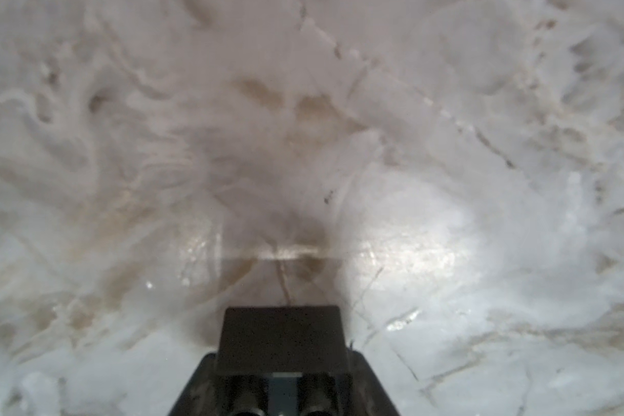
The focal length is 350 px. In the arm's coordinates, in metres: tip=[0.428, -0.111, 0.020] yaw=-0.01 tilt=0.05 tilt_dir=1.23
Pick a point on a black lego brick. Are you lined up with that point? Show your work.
Black lego brick: pixel (282, 336)
Where the gripper would land: (285, 370)
Offset right in the picture ~ -0.001 m
Offset up in the picture ~ 0.018 m
Picture right, in the arm's axes = (cos(yaw), sin(yaw)) = (cos(-0.01), sin(-0.01)) = (1.000, -0.010)
Picture up, in the arm's axes = (-sin(yaw), cos(yaw)) = (0.010, 1.000)
Move = offset right * picture right + offset up * picture up = -0.001 * (1.000, -0.010) + 0.018 * (0.010, 1.000) = (-0.001, 0.018) m
Target = tip + move = (0.428, -0.111) + (-0.001, 0.018) = (0.427, -0.093) m
Length of the move = sqrt((-0.001)**2 + 0.018**2) = 0.018 m
Lined up (within 0.02 m)? 0.018 < 0.02, so yes
